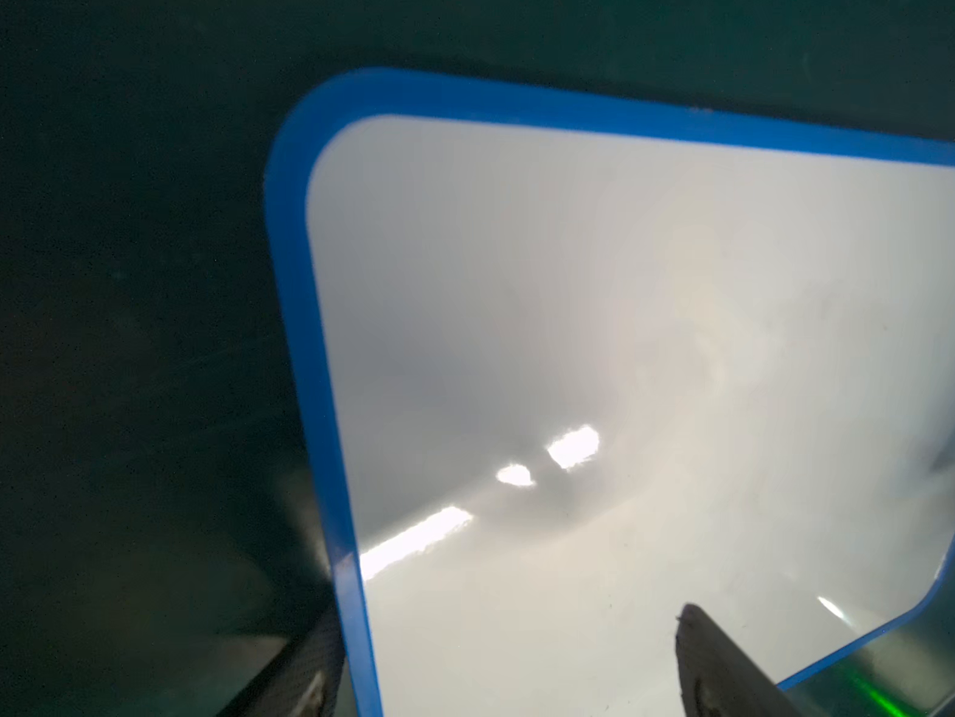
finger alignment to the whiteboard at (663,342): right by 4 cm; up by 5 cm
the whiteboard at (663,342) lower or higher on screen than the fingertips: higher
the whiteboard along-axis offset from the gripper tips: 3 cm
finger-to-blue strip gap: 10 cm
